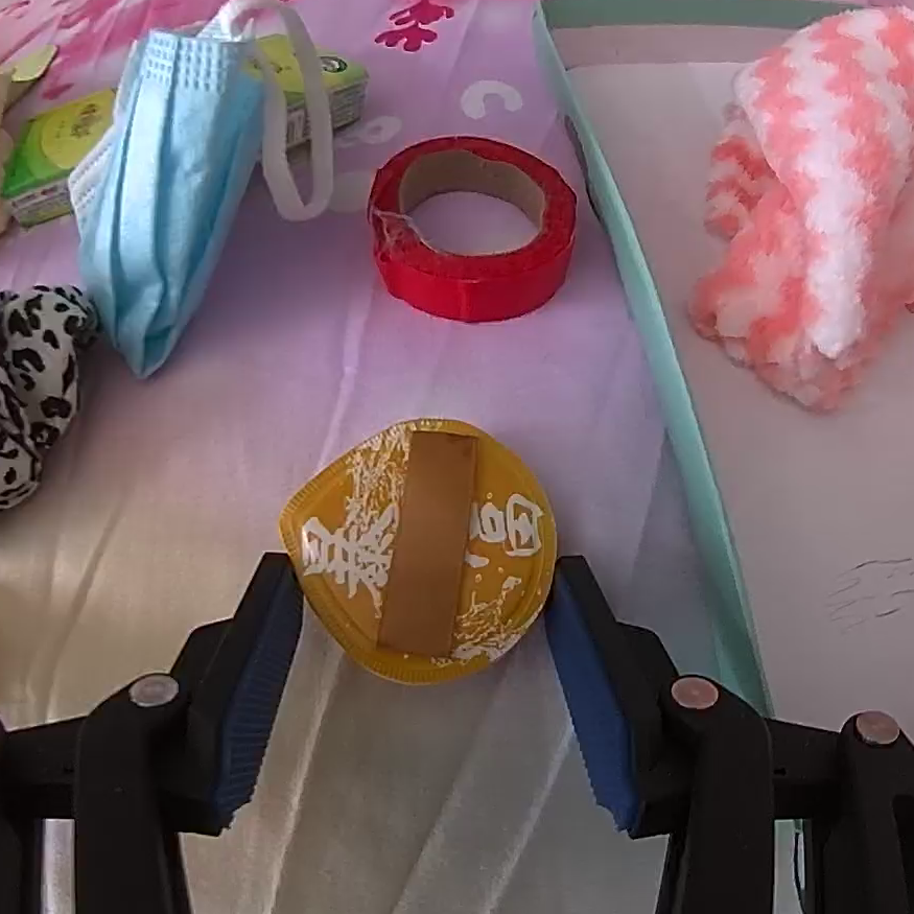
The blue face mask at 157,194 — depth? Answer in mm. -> 125 millimeters.
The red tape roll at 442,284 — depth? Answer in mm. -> 148 millimeters.
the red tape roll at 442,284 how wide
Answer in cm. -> I'd estimate 5.1 centimeters.
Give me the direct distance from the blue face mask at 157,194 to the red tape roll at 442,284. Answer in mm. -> The distance is about 68 millimeters.
